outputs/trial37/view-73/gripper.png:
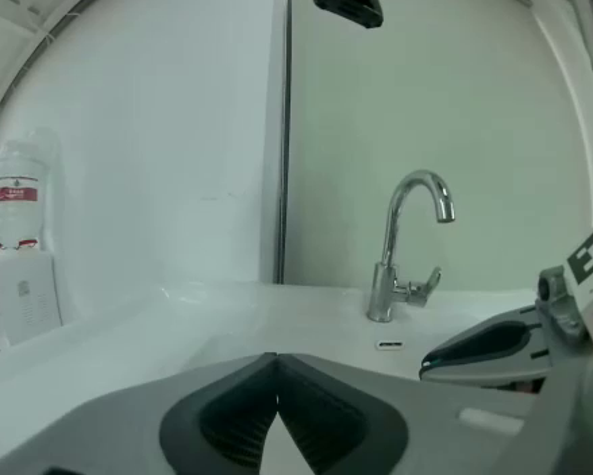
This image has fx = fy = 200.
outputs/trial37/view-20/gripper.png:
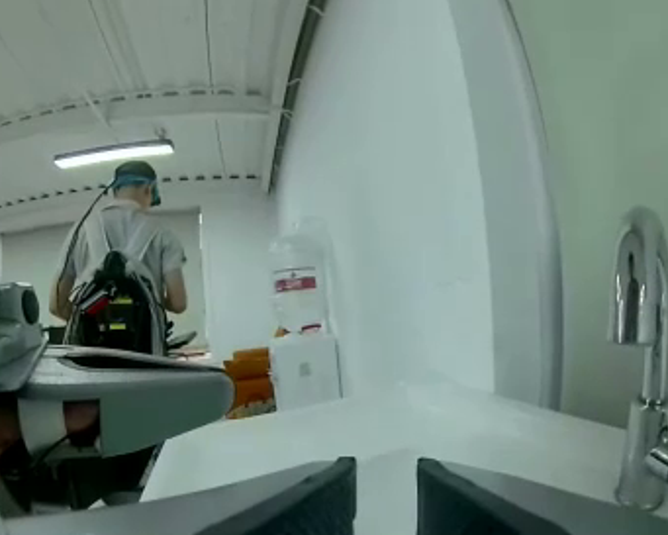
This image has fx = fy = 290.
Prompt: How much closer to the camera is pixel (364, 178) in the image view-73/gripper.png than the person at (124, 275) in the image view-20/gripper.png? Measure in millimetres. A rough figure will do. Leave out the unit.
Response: 324

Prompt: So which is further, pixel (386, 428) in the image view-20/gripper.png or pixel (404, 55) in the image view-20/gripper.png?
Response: pixel (404, 55) in the image view-20/gripper.png

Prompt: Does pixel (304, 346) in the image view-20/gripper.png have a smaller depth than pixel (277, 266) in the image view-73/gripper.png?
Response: No.

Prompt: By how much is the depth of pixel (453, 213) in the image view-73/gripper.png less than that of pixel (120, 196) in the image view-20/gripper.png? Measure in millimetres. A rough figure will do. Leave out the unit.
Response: 936

